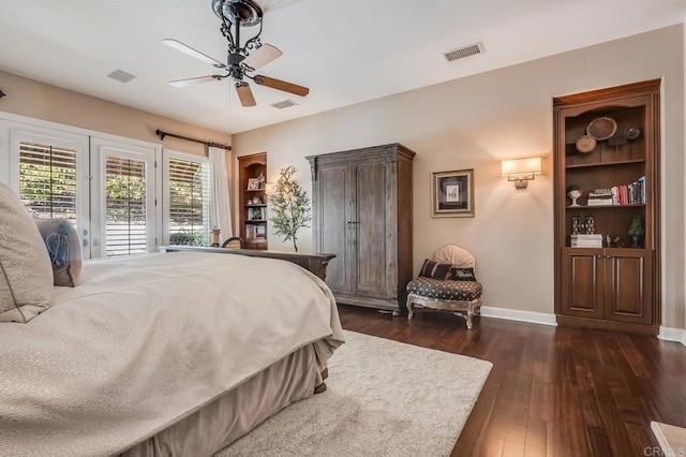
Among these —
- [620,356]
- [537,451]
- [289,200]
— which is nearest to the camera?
[537,451]

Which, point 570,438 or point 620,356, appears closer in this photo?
point 570,438

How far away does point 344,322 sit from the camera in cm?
374

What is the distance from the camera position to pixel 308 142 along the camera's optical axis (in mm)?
5344

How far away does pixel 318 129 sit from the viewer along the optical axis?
523 centimetres

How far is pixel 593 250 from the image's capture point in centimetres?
339

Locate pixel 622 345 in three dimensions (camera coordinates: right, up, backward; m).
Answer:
(2.54, -1.07, -2.88)

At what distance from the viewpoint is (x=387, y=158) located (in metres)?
4.01

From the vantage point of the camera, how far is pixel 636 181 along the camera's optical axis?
3.44 m

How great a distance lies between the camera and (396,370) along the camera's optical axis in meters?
2.41

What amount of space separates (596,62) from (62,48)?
18.3 feet

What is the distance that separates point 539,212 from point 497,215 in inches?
16.9

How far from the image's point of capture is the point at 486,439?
1.64 m

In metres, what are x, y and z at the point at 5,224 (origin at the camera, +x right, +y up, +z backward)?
(-1.08, 0.01, -1.01)

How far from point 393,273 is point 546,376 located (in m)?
1.91

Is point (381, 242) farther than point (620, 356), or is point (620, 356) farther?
point (381, 242)

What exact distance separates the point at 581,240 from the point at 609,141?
116 centimetres

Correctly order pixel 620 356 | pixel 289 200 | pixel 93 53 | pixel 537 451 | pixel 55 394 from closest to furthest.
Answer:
pixel 55 394 < pixel 537 451 < pixel 620 356 < pixel 93 53 < pixel 289 200

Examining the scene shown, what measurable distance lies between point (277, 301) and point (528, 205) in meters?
3.25

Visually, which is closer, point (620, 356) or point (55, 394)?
point (55, 394)

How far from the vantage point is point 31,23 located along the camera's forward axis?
9.39 ft

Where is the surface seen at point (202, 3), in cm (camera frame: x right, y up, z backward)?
(-117, 186, -263)

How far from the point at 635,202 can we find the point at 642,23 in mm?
1704
